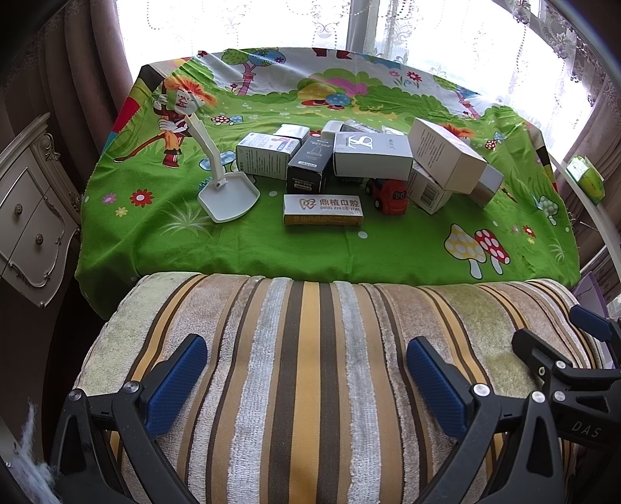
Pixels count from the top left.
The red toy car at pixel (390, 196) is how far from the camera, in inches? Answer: Its depth is about 9.3 inches.
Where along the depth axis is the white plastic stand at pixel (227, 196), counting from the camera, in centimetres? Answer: That's 23.2 centimetres.
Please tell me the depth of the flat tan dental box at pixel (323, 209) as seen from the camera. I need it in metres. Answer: Roughly 0.227 metres from the viewpoint.
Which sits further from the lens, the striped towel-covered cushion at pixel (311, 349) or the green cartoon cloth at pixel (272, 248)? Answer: The more distant is the green cartoon cloth.
